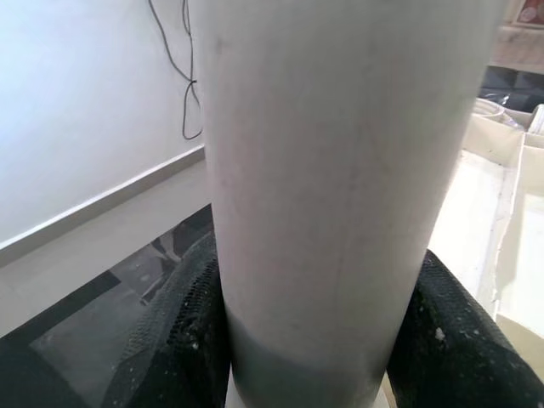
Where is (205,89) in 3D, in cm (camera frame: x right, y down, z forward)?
(-1.0, -1.7, 5.1)

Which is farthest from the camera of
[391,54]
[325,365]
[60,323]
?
[60,323]

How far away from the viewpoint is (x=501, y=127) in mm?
281

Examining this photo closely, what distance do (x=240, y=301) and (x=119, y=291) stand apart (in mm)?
965

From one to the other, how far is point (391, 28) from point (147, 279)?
99.6 centimetres

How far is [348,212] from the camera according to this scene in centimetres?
5.0

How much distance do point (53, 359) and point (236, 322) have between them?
97.1 centimetres

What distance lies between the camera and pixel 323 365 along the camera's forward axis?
6.1cm

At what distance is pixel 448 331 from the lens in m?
0.06

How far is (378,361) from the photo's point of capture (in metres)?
0.07

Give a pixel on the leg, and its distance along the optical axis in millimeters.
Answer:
[340,170], 48 millimeters

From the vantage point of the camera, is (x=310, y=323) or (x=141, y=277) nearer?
(x=310, y=323)

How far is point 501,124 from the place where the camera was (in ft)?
0.91

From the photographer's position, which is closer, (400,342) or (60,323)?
(400,342)

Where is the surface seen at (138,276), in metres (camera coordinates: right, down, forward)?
(-0.372, 0.203, 0.942)

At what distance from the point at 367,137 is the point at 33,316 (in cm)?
105.1

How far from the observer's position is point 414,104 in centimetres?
4.4

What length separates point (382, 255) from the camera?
5.2cm
